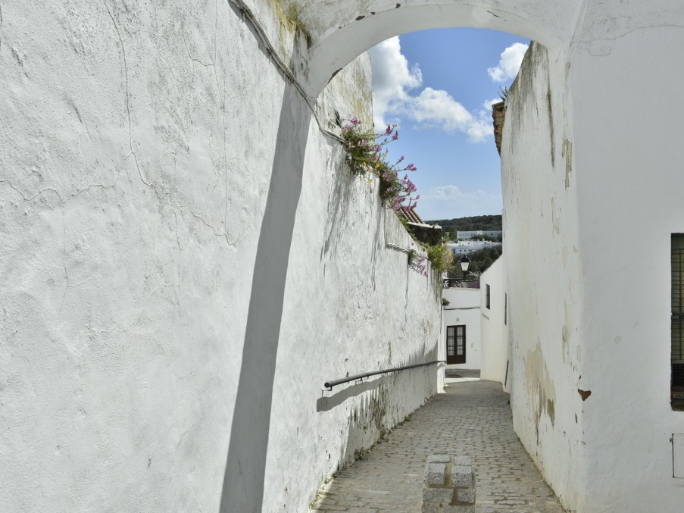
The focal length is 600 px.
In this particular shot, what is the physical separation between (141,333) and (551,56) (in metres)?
3.66

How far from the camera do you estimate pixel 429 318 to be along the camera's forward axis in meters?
13.0

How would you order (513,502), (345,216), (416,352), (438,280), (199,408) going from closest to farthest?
(199,408) → (513,502) → (345,216) → (416,352) → (438,280)

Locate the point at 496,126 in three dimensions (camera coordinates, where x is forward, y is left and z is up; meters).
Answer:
(8.52, -2.20, 1.84)

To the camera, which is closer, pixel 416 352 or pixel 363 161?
pixel 363 161

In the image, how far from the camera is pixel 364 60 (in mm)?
7436

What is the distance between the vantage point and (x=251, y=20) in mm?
3162

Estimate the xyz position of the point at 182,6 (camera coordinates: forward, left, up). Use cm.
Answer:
(240, 63, 98)

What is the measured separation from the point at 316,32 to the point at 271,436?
2.69m

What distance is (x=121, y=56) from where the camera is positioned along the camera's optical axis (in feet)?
6.43

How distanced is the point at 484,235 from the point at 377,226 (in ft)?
179

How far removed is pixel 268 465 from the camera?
3514mm

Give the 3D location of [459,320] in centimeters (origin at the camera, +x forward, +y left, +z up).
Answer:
(2549, -498, -270)

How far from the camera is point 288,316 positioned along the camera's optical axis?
12.8 ft

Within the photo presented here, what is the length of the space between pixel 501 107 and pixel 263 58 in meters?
5.26

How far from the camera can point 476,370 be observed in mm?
25637

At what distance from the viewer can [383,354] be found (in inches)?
313

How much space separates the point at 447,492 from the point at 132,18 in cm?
297

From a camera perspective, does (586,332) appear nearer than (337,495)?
Yes

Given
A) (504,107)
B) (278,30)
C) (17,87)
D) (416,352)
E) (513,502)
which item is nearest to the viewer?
(17,87)

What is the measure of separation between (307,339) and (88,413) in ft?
8.73

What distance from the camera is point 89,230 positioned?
181 centimetres

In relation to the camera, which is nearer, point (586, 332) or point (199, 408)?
point (199, 408)
